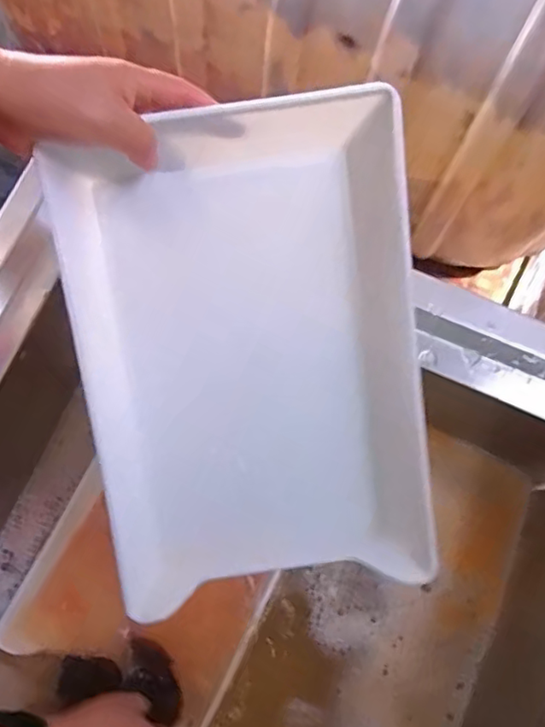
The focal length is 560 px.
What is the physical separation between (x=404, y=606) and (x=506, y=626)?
0.100 meters

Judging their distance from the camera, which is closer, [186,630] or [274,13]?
[186,630]

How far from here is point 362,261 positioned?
428 millimetres

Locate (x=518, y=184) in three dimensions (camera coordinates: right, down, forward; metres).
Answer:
(0.341, -0.248, 0.832)

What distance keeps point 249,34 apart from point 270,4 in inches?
1.73

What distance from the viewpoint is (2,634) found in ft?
1.844

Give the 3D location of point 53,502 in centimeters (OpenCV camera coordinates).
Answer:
(-24.9, 15.8, 61.3)

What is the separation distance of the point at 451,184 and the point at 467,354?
1.658 feet

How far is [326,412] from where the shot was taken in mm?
452

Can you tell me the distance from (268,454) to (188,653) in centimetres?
27.6

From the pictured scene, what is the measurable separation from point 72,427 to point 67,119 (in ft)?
1.273

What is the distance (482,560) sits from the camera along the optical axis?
58.0 cm

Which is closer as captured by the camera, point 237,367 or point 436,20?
point 237,367

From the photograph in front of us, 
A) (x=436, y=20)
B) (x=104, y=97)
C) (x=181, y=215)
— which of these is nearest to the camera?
(x=104, y=97)

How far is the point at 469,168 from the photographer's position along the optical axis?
86.1cm

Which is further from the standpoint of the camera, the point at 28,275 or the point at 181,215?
the point at 28,275

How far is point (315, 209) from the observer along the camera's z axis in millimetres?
428

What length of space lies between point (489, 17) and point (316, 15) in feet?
0.679

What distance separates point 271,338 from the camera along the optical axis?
17.68 inches

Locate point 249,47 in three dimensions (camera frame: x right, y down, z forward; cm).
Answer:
(-3.4, -43.2, 80.5)

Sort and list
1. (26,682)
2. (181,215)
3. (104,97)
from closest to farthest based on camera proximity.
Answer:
(104,97)
(181,215)
(26,682)

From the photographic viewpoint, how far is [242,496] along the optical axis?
17.47 inches

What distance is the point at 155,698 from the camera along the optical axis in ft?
1.786
